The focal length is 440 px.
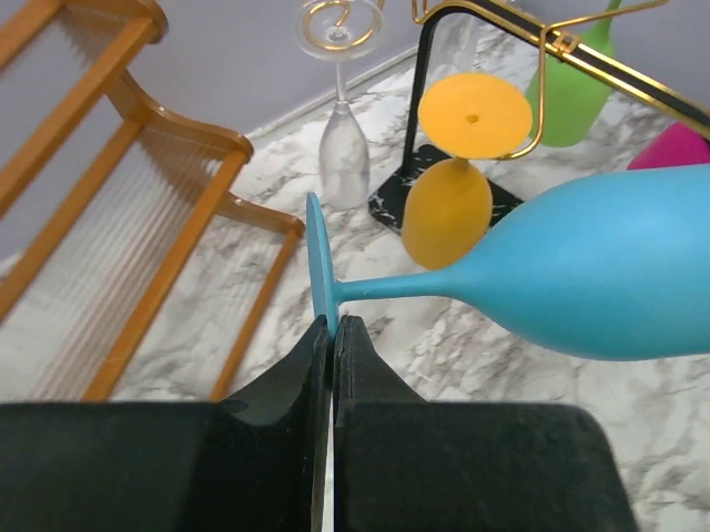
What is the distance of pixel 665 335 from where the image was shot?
15.3 centimetres

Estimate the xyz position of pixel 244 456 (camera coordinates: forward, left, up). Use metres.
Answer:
(0.041, 0.011, -0.017)

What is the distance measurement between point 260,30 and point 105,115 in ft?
0.731

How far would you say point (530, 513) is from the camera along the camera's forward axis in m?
0.029

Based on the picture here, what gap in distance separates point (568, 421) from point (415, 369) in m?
0.483

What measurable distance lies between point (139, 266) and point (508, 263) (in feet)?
1.710

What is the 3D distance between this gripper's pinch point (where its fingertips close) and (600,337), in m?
0.094

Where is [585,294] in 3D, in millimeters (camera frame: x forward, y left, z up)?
(148, -77, -8)

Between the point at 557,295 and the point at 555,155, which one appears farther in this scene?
the point at 555,155

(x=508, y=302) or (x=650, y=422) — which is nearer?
(x=508, y=302)

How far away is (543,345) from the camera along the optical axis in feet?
0.544

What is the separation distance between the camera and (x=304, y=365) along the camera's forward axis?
0.319 feet

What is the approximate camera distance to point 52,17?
33.7 cm

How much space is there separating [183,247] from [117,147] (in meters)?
0.148

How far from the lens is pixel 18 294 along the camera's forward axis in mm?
375

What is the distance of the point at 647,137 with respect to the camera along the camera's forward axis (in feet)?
2.115

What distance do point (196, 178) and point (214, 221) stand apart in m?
0.090

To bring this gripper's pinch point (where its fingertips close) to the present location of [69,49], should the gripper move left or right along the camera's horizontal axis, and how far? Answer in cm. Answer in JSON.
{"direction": "left", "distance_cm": 24.1}

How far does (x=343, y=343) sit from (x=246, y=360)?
1.389 feet

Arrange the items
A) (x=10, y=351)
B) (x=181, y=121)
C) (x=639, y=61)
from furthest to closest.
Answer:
1. (x=639, y=61)
2. (x=10, y=351)
3. (x=181, y=121)

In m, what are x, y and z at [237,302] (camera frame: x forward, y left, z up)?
(0.540, 0.150, -0.037)

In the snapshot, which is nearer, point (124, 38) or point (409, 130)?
point (124, 38)

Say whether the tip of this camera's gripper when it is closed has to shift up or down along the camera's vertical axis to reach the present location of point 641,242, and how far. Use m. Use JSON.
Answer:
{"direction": "up", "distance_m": 0.029}

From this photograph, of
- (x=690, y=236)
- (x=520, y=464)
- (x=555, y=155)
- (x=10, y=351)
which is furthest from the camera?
(x=555, y=155)

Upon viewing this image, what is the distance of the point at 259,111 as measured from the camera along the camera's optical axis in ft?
2.125

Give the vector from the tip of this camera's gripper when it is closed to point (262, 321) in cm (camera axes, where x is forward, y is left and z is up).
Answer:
(38.1, 11.1, -4.3)

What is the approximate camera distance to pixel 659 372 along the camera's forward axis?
0.497m
